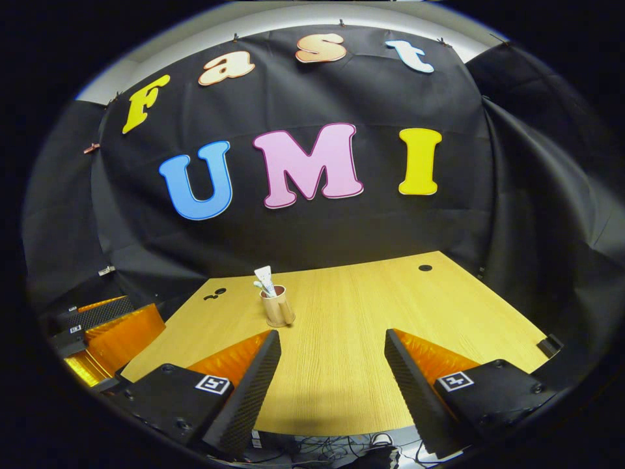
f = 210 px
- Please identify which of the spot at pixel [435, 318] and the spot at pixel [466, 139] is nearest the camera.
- The spot at pixel [435, 318]
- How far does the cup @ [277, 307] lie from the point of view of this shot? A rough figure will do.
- 521 mm
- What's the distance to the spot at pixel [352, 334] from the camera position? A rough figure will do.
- 457 mm
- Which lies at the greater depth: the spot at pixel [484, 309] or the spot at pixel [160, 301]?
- The spot at pixel [160, 301]
